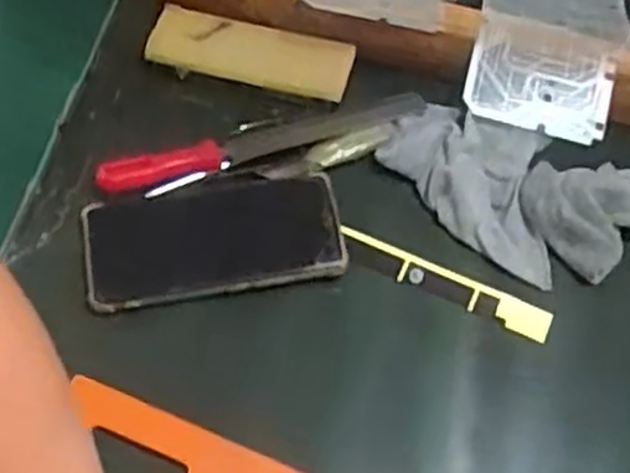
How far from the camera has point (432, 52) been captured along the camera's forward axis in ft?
2.04

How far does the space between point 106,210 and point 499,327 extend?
10.48 inches

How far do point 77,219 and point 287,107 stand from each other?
0.17 m

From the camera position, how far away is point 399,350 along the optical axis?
0.54 m

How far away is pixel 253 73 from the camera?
0.63 m

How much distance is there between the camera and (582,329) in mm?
550

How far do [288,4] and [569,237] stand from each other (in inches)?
10.10

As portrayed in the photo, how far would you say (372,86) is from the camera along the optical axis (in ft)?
2.08

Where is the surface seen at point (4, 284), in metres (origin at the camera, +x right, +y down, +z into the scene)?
(-0.116, 0.018, 0.323)

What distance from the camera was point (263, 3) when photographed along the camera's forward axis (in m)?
0.63

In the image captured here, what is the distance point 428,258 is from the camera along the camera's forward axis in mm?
569

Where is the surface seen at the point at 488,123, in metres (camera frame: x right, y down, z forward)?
(0.122, -0.079, 0.611)

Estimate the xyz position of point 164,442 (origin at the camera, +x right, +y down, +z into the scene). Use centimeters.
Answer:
(-8.6, 11.8, 49.0)

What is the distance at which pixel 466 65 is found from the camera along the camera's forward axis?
62.2 centimetres

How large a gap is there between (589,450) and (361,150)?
24.4cm

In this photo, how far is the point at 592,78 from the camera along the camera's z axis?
61.4 centimetres
